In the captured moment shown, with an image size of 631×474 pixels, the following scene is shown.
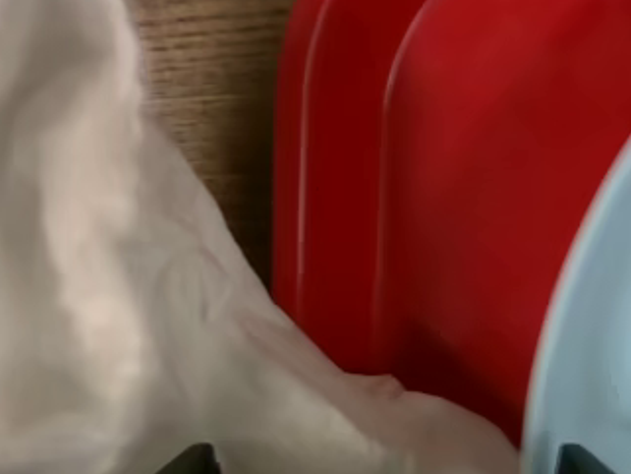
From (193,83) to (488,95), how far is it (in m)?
0.055

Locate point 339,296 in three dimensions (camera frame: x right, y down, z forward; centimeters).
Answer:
(0.4, 1.0, 11.2)

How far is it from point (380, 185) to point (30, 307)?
0.233 ft

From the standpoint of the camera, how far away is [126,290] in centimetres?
12.4

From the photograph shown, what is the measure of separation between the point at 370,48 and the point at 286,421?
0.066m

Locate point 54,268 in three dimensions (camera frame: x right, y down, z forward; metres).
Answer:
(-0.049, 0.006, 0.127)

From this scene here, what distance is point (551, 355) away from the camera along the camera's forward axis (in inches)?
4.23

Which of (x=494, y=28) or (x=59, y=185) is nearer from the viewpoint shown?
(x=494, y=28)

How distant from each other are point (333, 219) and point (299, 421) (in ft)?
0.116

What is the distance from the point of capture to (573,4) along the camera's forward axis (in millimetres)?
103

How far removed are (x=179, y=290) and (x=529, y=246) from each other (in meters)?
0.064

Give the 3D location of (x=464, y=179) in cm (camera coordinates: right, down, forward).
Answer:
(2.7, -1.0, 11.1)

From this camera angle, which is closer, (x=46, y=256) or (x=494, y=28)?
(x=494, y=28)

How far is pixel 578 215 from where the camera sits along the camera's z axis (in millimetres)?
106

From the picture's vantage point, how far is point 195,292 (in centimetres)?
12.1

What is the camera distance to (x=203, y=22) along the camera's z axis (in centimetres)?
12.3

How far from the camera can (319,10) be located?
0.101 meters

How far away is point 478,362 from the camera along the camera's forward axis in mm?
113

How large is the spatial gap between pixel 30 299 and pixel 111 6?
5.8cm

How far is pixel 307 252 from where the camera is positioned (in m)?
0.108
